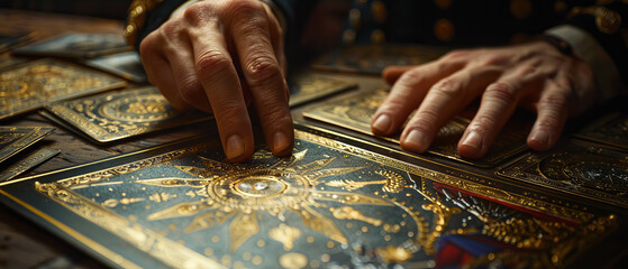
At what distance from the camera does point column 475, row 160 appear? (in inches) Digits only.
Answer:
12.2
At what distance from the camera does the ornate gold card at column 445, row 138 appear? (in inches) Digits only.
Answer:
13.3
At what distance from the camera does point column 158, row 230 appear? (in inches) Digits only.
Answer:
9.5
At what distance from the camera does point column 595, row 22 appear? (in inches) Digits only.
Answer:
15.8
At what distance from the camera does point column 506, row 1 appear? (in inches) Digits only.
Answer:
19.1
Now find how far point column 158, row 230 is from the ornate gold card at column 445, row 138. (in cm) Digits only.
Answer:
16.5
